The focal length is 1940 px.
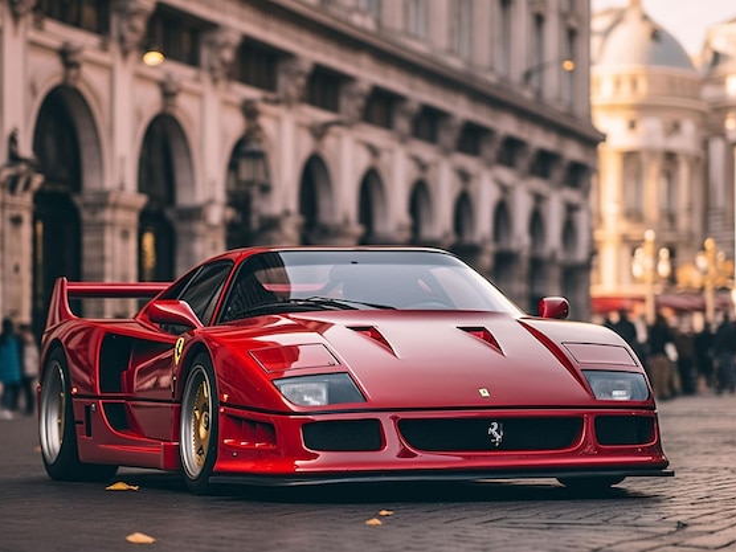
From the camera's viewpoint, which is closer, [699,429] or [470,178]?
[699,429]

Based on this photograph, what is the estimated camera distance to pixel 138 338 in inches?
399

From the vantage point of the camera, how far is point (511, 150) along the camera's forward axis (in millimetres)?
58263

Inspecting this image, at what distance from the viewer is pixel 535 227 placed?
204ft

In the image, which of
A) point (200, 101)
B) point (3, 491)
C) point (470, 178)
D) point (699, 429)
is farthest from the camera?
point (470, 178)

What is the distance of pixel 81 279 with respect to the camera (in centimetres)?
3445

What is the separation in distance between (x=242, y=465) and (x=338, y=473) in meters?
0.52

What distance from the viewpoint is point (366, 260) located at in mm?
9907

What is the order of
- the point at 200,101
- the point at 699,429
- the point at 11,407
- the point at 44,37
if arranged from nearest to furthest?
1. the point at 699,429
2. the point at 11,407
3. the point at 44,37
4. the point at 200,101

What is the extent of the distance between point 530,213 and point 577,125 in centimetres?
519

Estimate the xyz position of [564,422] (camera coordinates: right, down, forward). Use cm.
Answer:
(88, 66, 871)

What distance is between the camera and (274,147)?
40.4 m

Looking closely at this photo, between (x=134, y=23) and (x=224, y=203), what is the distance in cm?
511

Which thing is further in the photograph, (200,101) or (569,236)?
(569,236)

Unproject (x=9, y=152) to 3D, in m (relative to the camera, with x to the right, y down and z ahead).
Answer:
(-5.52, -1.90, 29.81)

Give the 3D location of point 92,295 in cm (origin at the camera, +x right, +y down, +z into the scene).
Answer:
(-162, 12, 1134)

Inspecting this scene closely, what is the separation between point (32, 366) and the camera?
88.2ft

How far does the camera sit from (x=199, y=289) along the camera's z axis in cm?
1025

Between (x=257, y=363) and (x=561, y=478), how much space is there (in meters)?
1.48

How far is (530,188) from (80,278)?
27.9 m

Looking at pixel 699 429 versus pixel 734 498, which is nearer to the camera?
pixel 734 498

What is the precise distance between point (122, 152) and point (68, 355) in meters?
23.5

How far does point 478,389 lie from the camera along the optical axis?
28.1ft
